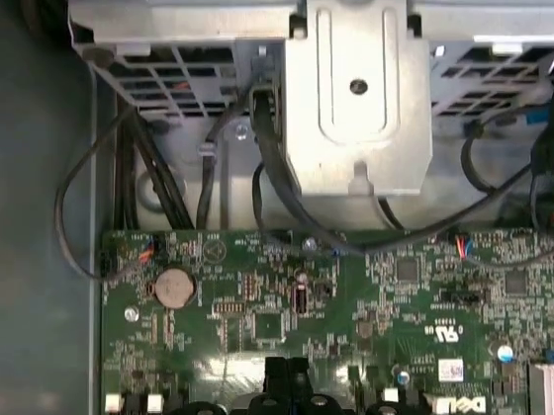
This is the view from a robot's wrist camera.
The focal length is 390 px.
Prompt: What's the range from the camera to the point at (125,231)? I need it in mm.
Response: 207

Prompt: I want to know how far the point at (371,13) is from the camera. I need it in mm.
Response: 133

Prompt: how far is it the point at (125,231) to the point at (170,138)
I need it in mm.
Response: 60

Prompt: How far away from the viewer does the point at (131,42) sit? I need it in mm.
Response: 135

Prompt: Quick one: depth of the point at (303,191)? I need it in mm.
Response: 128

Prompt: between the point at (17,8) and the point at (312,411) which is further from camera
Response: point at (17,8)

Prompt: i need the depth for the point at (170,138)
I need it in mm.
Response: 228

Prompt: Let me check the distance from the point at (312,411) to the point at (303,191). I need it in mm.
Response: 65

